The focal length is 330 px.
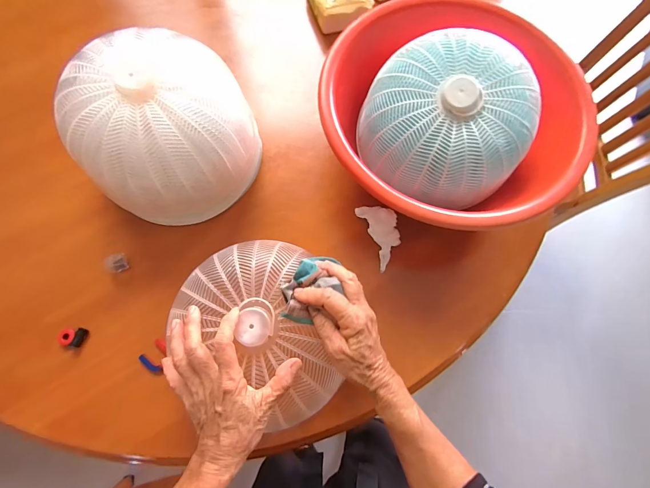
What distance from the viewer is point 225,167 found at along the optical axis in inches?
17.06

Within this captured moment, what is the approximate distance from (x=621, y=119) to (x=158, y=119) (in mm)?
1012

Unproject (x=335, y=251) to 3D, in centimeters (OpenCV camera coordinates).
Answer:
(1.6, 1.1, 50.8)

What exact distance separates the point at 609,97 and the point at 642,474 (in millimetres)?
1284

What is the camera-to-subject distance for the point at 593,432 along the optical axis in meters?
1.182

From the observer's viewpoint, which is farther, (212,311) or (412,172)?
(412,172)

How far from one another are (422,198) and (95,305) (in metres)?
0.493

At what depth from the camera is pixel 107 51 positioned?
411 mm

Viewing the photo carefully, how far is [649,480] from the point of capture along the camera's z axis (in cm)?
114.1

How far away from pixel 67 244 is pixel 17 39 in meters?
0.470

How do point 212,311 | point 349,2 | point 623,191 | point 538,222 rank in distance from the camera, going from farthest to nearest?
point 623,191 → point 349,2 → point 538,222 → point 212,311

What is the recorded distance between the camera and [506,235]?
48.0 centimetres

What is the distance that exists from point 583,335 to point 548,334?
126 mm

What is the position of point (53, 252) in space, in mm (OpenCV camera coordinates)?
(-402, 13, 484)

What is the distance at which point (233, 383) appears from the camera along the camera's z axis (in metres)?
0.316

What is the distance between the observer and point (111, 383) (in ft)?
1.470

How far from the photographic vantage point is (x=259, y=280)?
0.375m

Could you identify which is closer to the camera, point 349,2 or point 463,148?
point 463,148

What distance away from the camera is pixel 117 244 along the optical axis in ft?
1.644

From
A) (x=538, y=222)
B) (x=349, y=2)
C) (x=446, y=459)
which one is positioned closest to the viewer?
(x=446, y=459)

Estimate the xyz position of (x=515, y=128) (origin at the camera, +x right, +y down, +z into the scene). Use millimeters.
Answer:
(234, -142, 400)

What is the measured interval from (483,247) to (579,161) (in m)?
0.159
